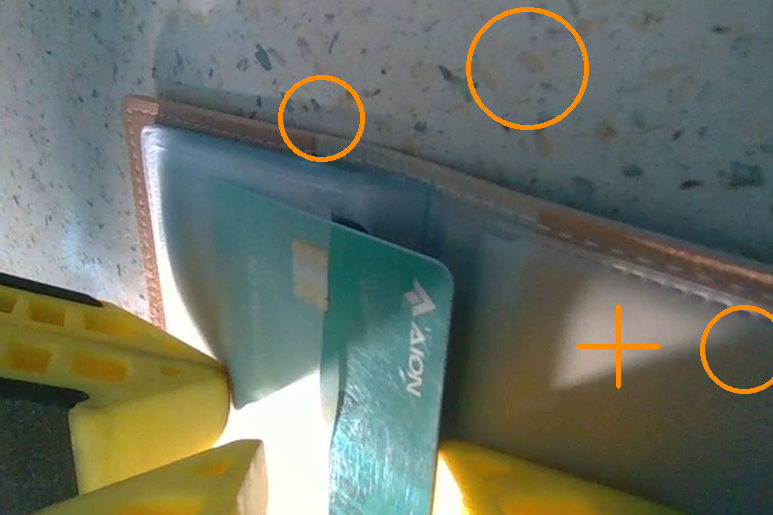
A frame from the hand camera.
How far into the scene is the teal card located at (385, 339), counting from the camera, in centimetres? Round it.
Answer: 8 centimeters
